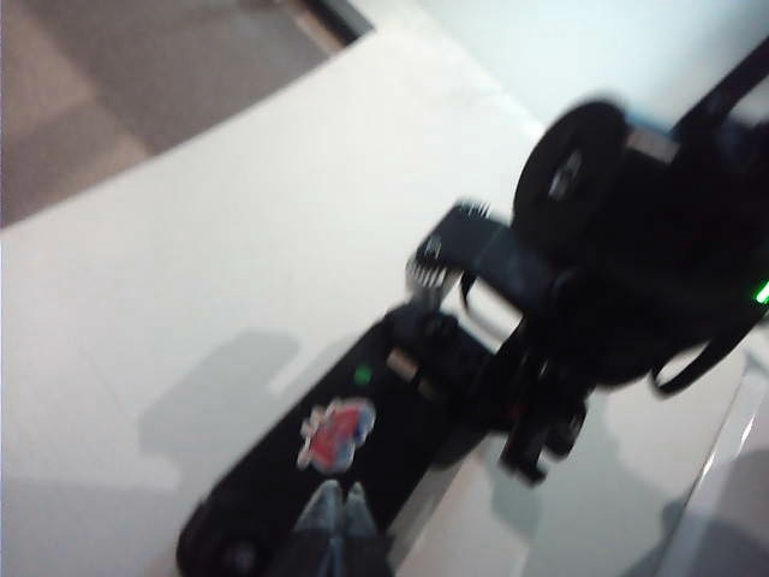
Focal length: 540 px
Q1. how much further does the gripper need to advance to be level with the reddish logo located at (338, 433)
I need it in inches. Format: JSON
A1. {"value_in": 6.5}

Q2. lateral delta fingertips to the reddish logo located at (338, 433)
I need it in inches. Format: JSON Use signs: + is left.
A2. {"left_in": 1.0}

